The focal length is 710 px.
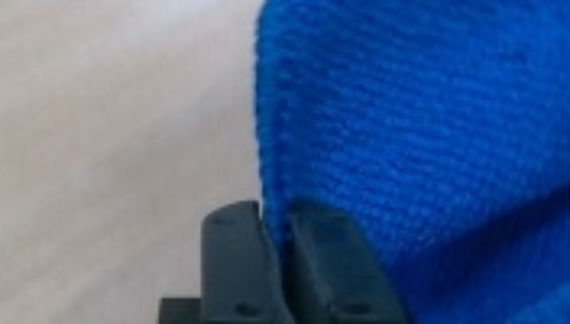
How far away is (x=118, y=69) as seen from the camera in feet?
0.559

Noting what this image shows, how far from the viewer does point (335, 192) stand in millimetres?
109

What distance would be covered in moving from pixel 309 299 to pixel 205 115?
8.5cm

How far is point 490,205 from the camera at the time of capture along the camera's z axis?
11.2 cm

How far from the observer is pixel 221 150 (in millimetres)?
155

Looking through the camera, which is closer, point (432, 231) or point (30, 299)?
point (432, 231)

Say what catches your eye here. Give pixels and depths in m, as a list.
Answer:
- cloth (552, 157): 0.114 m

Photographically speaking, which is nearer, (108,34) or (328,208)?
(328,208)

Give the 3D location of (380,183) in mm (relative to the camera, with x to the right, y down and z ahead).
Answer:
(14, 3, 110)

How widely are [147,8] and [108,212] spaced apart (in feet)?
0.202

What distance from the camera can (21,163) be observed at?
15.5 cm

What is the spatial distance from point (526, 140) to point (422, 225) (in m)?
0.023

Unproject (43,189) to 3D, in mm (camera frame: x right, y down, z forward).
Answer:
(-53, 6, 151)

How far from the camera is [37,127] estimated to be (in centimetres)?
16.1

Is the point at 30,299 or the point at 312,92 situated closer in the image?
the point at 312,92

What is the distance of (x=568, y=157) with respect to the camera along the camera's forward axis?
114 mm

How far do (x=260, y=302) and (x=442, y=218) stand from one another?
42 mm

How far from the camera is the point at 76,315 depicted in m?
0.133
